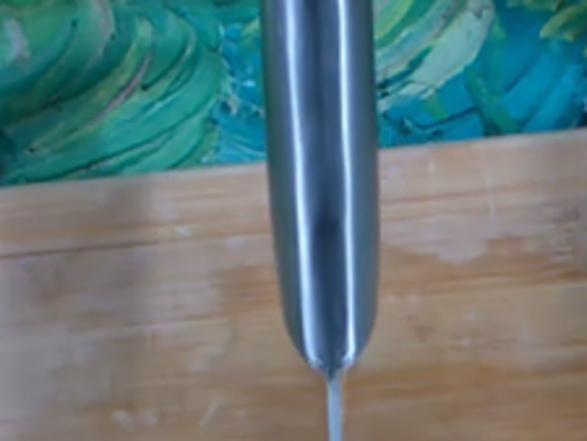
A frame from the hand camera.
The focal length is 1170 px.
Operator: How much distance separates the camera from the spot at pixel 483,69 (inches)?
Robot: 9.5in
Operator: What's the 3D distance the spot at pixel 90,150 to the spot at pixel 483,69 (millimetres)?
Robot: 112mm
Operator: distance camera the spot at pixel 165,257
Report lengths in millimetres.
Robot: 235mm
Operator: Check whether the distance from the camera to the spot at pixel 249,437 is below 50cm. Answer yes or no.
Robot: yes
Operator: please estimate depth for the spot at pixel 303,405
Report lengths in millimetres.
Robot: 226mm
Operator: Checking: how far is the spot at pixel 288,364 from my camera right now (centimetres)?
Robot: 22.8cm
